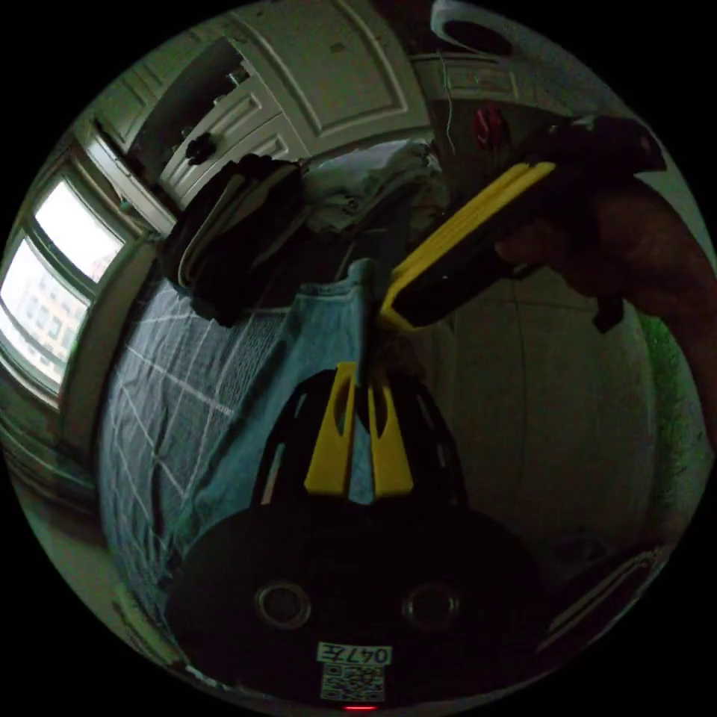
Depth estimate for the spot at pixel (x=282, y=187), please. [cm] About 34.4 cm from the camera.
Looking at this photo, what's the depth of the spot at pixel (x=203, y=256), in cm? Estimated at 30.4 cm.
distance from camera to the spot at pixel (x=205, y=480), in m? Close to 0.242 m.
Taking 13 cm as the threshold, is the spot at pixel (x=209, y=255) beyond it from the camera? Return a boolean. True
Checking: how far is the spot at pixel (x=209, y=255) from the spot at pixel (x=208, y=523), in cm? 46.1 cm
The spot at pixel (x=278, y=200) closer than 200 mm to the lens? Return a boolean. False
